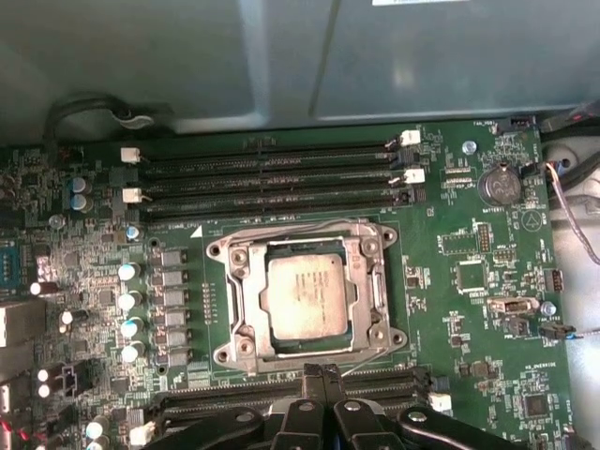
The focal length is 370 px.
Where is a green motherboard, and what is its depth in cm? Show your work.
Location: (146, 217)
Endpoints: (41, 296), (561, 283)
Size in the image = √((561 − 41)² + (296 − 283)²) = 520 px
Real size ≈ 28.0 cm
Distance = focal length × real size ÷ size in the image = 370 × 28.0 ÷ 520 = 19.9 cm
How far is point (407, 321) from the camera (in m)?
0.202
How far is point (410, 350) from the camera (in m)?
0.201
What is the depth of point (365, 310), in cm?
19.3
